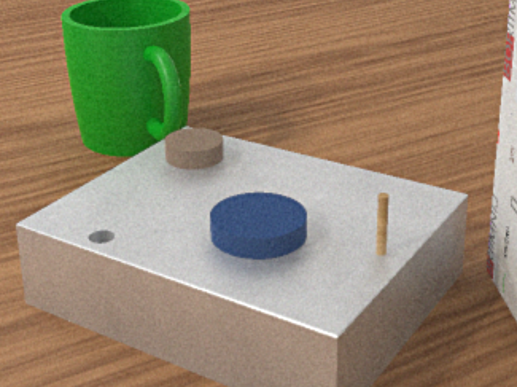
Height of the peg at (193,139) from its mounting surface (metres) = 0.010
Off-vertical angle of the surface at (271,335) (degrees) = 0
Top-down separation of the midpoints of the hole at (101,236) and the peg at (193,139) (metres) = 0.087
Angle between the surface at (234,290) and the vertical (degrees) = 89
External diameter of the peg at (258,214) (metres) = 0.041
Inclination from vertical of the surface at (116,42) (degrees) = 0
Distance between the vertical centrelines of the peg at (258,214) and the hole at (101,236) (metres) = 0.067
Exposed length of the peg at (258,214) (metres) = 0.010
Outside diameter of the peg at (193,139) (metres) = 0.029
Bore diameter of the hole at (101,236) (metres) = 0.011
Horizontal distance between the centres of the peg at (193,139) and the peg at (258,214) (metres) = 0.085
